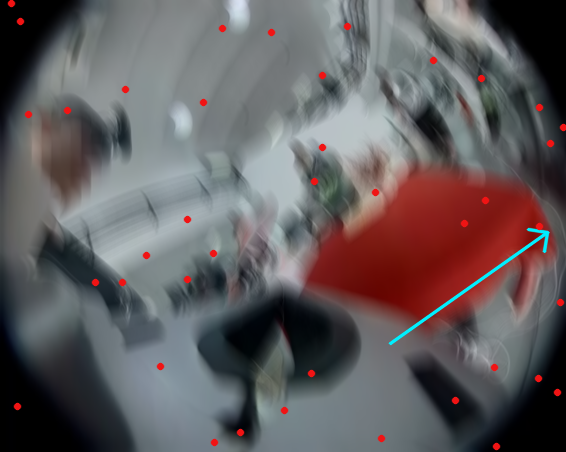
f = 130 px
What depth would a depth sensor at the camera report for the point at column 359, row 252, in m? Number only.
0.39

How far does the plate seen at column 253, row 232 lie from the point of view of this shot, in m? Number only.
0.22

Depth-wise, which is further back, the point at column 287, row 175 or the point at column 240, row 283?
point at column 287, row 175

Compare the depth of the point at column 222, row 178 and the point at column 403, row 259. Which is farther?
point at column 222, row 178

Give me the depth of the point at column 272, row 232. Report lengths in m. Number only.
3.91

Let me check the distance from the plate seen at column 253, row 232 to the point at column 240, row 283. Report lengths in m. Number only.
0.12

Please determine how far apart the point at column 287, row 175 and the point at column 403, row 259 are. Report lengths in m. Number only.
3.52

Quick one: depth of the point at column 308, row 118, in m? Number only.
2.78

